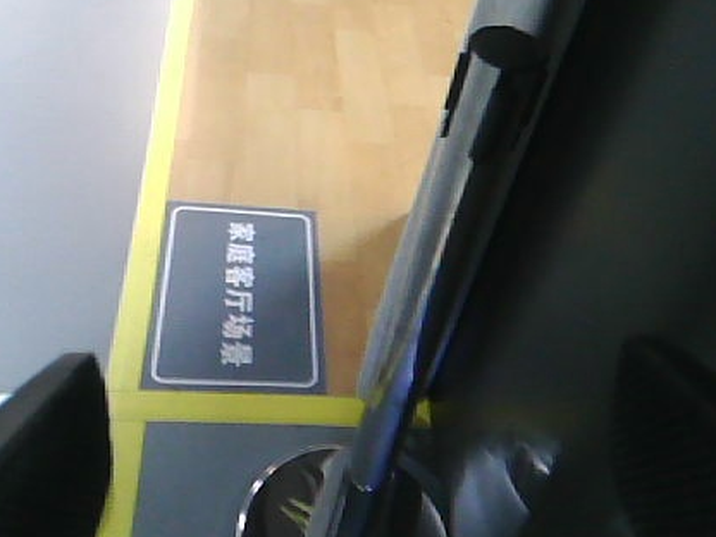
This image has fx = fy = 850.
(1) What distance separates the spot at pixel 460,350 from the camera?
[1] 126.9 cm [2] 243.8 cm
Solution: 1
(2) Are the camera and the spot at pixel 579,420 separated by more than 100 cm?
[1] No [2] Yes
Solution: 1
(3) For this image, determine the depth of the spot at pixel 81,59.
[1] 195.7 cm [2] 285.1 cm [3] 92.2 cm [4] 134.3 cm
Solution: 1
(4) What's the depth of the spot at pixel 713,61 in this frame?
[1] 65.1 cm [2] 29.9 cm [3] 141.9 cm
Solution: 1
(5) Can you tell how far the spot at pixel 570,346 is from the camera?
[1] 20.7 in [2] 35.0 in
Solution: 2
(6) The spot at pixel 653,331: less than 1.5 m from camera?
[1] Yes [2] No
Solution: 1
